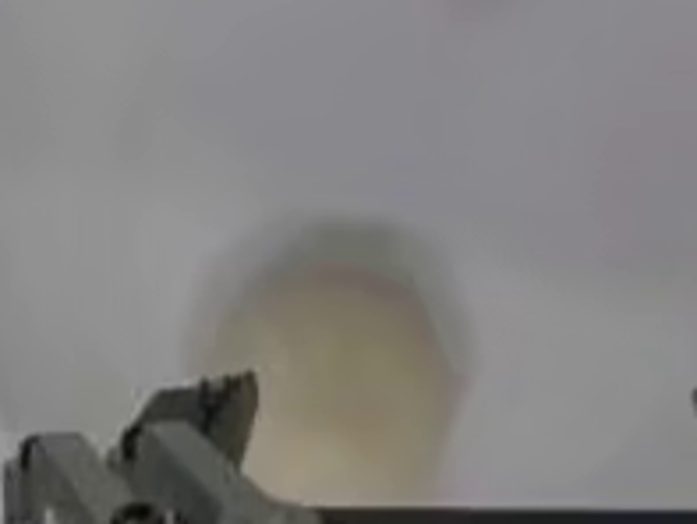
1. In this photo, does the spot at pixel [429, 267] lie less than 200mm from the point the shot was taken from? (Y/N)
N
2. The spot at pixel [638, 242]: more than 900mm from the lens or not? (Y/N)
N
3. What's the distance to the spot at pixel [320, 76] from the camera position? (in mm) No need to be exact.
374mm
